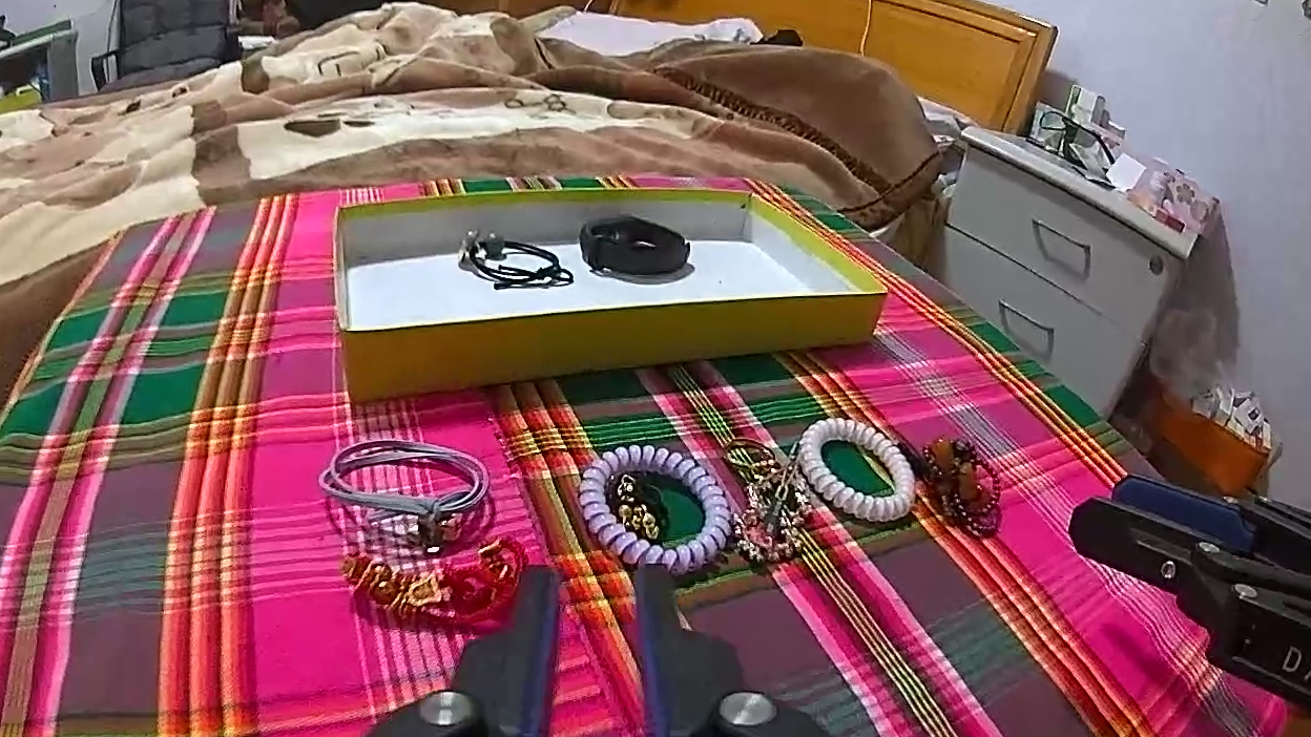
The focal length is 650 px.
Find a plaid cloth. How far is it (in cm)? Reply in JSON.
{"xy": [134, 598], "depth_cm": 16.0}
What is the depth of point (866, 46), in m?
1.254
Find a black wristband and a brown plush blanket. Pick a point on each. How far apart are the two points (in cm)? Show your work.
Black wristband: pixel (637, 248), depth ≈ 35.5 cm
Brown plush blanket: pixel (402, 91), depth ≈ 100.7 cm
Offset across the image ≈ 61.1 cm
Depth offset = 100.7 - 35.5 = 65.2 cm
Distance = sqrt(offset across the image^2 + depth offset^2) = sqrt(61.1^2 + 65.2^2) = 89.4 cm
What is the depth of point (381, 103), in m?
0.926
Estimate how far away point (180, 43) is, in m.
1.663
